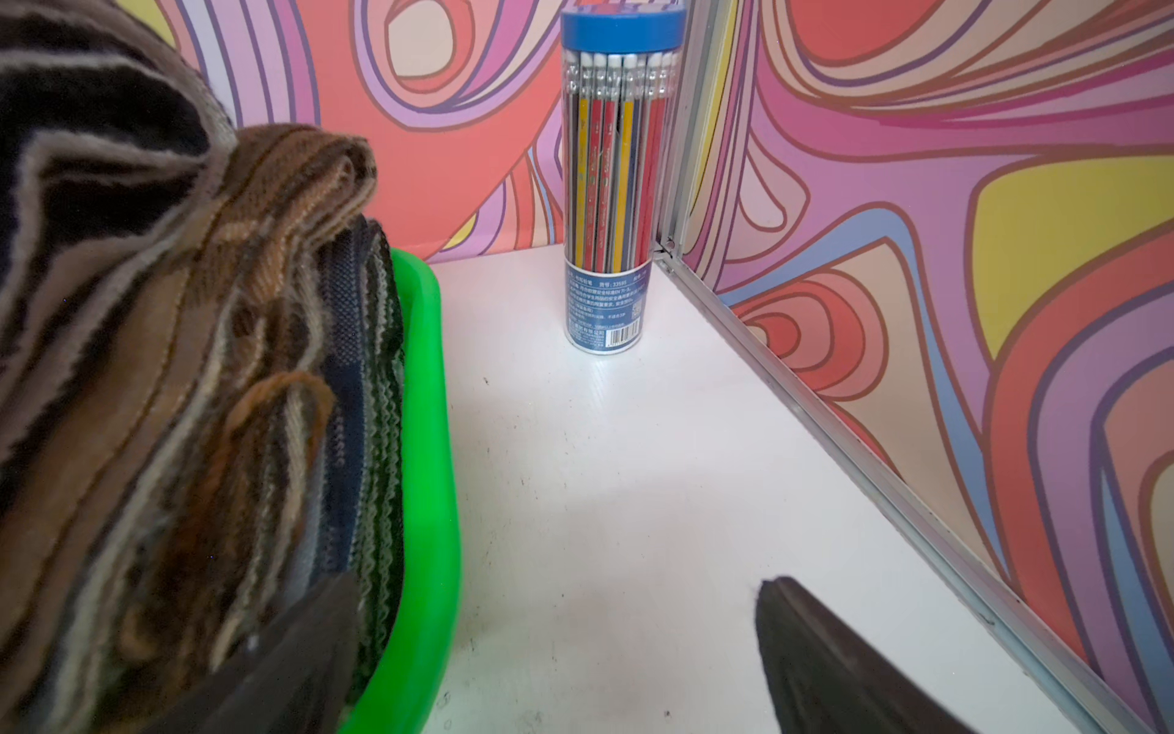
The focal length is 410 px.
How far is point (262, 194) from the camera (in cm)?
13.7
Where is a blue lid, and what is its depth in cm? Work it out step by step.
Position in the image: (613, 26)
Edges: (562, 26), (685, 26)
Apparent span = 685 − 562 = 123 px
Real span ≈ 6.4 cm
Distance from the camera = focal length × real span ÷ apparent span = 410 × 6.4 ÷ 123 = 21.3 cm
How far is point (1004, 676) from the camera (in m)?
0.191
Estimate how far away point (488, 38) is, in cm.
38.3
